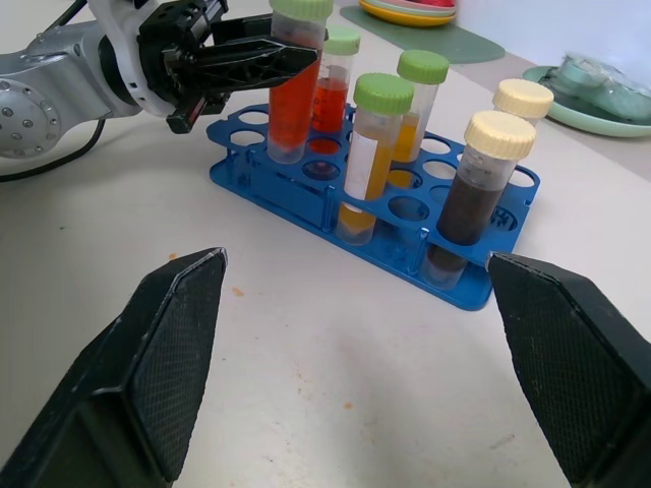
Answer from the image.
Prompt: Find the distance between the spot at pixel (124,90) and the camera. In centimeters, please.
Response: Approx. 26.0 cm.

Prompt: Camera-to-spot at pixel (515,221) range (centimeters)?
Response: Approx. 27.9 cm.

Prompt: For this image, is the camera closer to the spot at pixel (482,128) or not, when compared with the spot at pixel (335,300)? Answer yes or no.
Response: Yes.

